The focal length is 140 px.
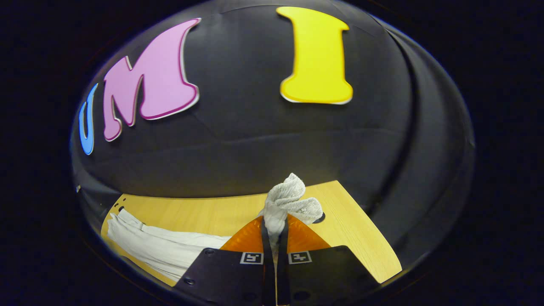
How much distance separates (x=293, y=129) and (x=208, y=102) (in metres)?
0.181

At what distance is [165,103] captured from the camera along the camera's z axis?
18.8 centimetres

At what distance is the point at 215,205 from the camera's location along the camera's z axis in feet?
1.277

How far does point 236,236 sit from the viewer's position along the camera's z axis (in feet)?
0.290

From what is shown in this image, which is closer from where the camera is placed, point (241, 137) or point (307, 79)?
point (307, 79)

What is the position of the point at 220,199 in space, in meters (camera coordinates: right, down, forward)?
(-0.177, 0.166, 0.418)

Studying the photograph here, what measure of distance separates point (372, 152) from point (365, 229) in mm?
269

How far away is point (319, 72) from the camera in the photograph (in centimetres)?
20.6

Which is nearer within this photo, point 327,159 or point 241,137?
point 241,137

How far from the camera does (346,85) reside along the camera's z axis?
0.225 meters

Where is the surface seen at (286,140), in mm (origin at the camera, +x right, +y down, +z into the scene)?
(30, -40, 296)

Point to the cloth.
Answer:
(153, 246)

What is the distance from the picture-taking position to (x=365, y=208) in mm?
424

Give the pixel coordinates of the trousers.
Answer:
(287, 199)

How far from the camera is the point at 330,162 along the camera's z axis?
36.6 cm

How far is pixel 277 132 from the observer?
28.0 cm

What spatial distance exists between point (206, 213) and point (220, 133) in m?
0.292

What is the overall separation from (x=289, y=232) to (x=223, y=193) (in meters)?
0.349
